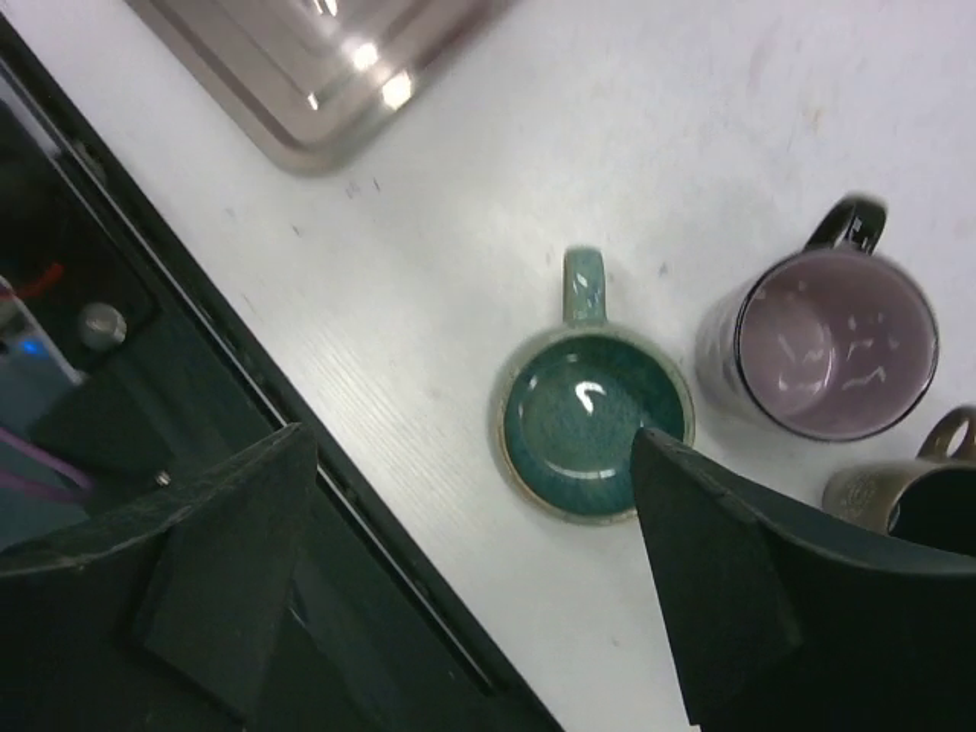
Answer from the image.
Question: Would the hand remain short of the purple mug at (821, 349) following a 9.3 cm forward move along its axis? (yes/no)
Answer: yes

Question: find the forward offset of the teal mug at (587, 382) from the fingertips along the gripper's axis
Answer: approximately 13.0 cm

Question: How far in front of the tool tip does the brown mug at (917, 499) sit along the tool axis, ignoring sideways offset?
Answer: approximately 4.4 cm

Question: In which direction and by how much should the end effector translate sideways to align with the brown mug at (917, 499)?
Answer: 19.7 cm to the right

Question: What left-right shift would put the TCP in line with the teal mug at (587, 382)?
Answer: 6.1 cm to the right

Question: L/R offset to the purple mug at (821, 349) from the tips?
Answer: 19.7 cm to the right

